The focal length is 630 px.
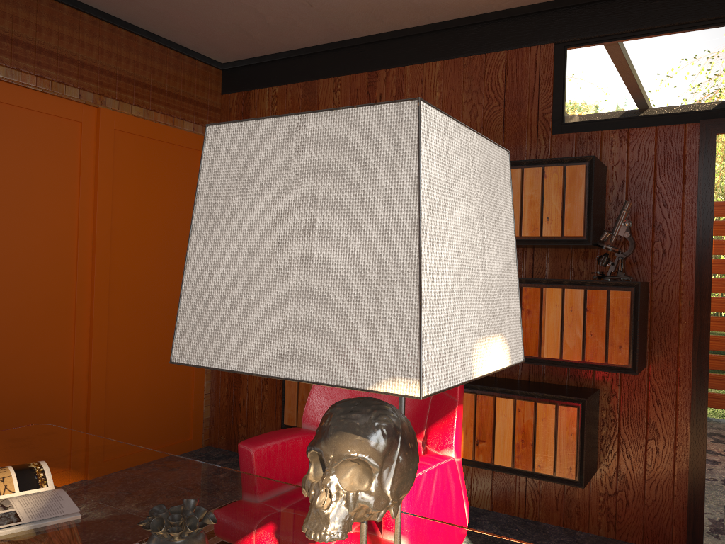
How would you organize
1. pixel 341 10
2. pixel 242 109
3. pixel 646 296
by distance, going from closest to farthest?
pixel 646 296, pixel 341 10, pixel 242 109

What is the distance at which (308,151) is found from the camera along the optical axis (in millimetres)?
644

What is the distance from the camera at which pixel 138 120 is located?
3.68 metres

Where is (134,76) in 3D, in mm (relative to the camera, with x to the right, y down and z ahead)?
(-1320, -1127, 3629)

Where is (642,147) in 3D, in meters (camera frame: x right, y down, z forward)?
(1.29, -0.57, 2.90)

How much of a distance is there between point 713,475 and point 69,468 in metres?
3.82

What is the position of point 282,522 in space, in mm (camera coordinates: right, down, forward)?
(-179, 563, 1413)

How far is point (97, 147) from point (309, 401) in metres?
2.08

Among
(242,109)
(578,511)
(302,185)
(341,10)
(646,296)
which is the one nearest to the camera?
(302,185)

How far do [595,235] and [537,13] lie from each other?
1.20 metres

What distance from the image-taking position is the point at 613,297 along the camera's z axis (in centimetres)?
265

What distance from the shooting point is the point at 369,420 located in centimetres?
74

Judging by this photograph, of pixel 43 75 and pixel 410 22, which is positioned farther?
pixel 410 22

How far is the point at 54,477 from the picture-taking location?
166 cm

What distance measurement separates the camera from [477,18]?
330 centimetres

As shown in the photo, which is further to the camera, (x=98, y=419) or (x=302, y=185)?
(x=98, y=419)

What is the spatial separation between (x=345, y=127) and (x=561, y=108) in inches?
108

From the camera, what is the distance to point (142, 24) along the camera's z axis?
3.58 metres

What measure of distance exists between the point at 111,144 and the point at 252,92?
3.32 feet

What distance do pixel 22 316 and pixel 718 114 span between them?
3418mm

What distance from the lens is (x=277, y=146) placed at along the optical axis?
0.67 m

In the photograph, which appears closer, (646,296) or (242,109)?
(646,296)

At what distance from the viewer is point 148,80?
3.72 metres
